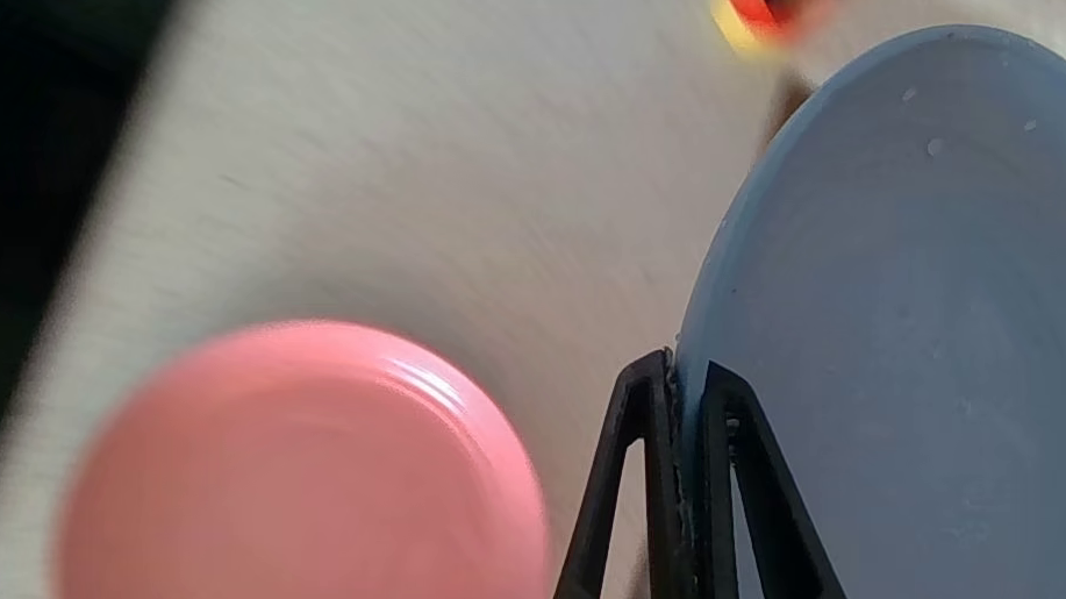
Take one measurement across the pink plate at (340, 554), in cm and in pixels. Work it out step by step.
True span ≈ 20.3 cm
Edge pixels: (55, 554), (548, 554)
Span in pixels = 548 - 55 = 493 px
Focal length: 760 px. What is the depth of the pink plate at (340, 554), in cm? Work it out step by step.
Distance = focal length · true span / span in pixels = 760 · 20.3 / 493 = 31.3 cm
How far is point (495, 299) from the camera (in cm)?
38.5
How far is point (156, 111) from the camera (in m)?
0.348
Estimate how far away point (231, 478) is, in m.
0.337
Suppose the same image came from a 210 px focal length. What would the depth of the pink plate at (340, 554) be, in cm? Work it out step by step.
Distance = focal length · true span / span in pixels = 210 · 20.3 / 493 = 8.6 cm
